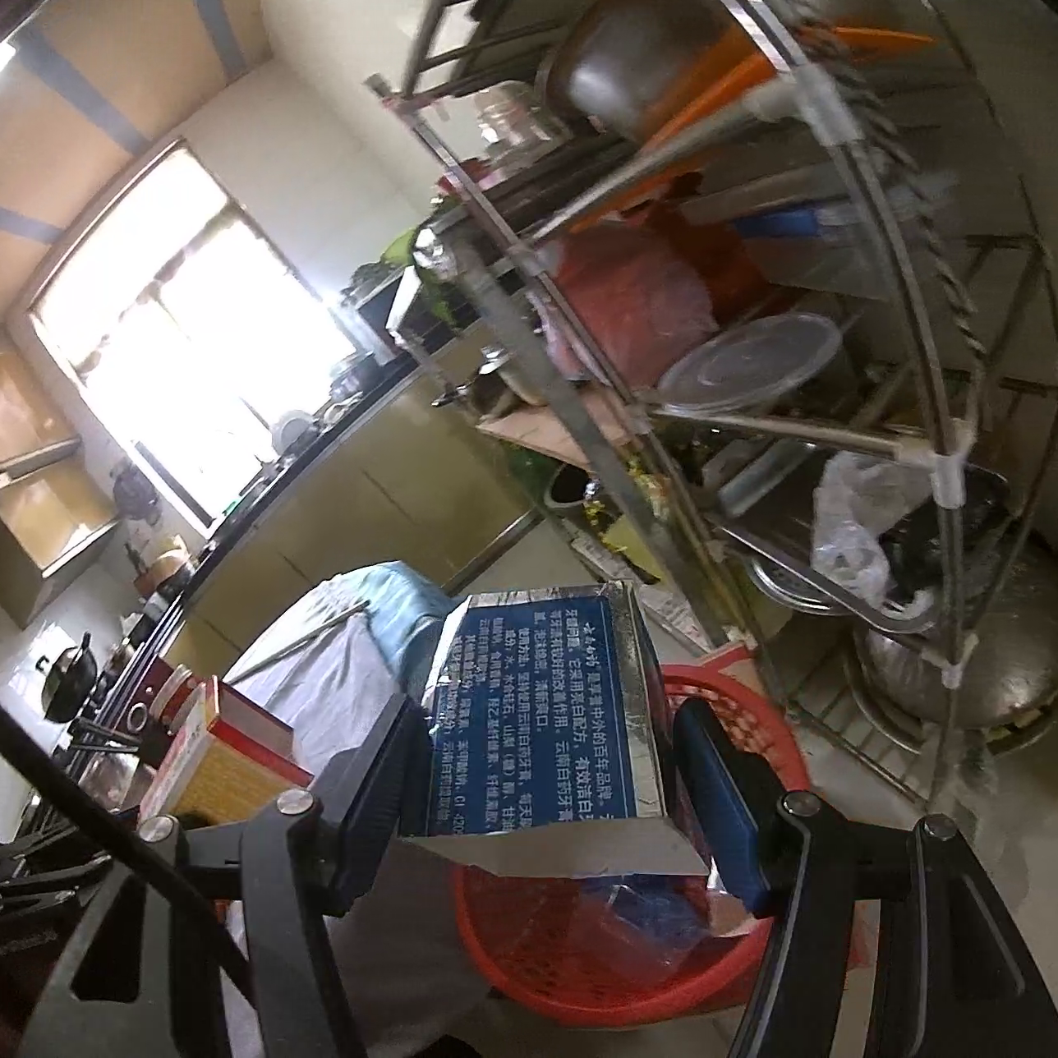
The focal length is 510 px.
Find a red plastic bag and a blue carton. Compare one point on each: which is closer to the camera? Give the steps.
Red plastic bag: pixel (623, 277), depth ≈ 50.5 cm
Blue carton: pixel (545, 700), depth ≈ 10.9 cm
Comparison: 10.9 < 50.5
Closer: blue carton
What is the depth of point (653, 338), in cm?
51.5
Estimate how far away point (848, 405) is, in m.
0.57
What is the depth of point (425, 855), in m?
0.31
